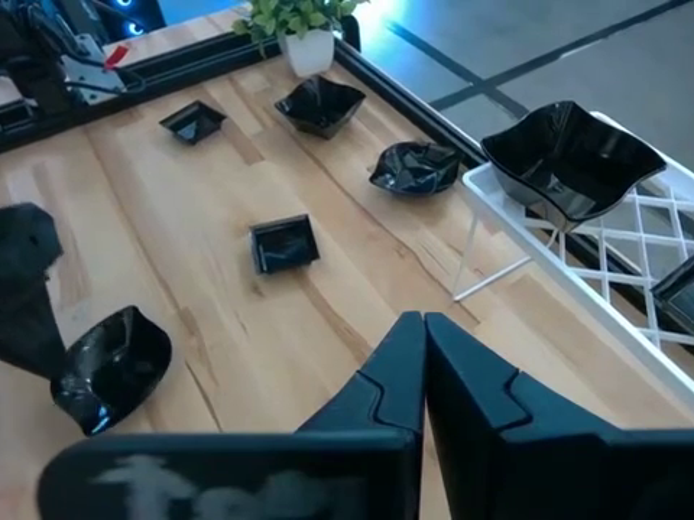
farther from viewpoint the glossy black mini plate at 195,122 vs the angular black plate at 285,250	The glossy black mini plate.
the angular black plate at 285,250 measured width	6.2 centimetres.
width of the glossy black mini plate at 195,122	6.2 centimetres.
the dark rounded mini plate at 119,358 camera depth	37.6 centimetres.
